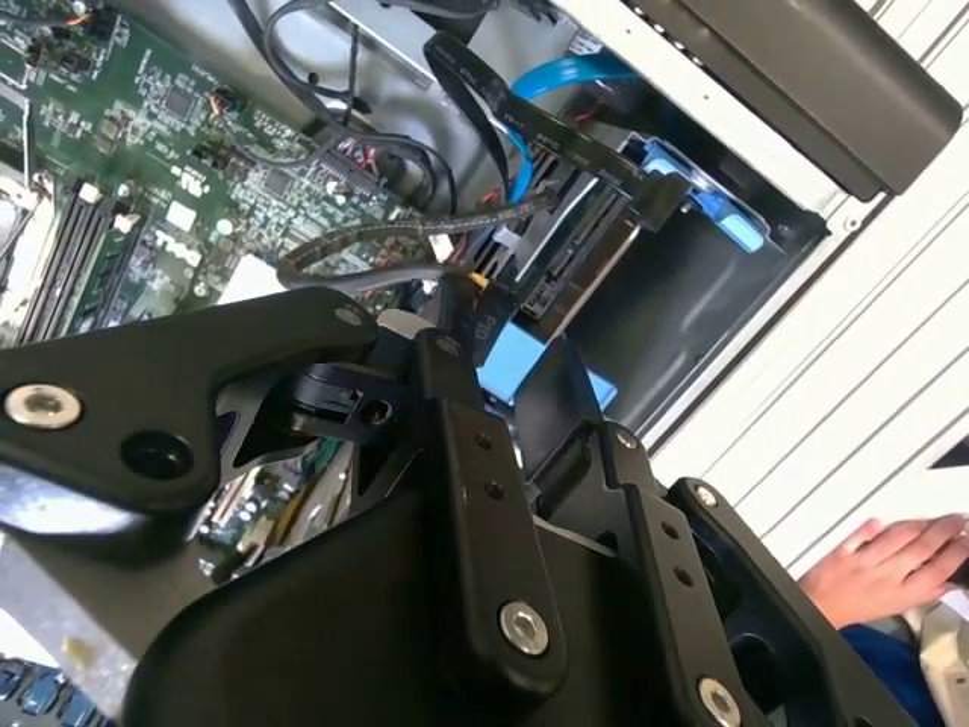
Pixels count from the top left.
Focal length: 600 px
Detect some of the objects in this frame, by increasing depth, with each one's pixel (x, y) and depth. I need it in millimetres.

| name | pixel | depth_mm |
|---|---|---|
| black flat power cable | [653, 197] | 145 |
| green motherboard | [138, 199] | 323 |

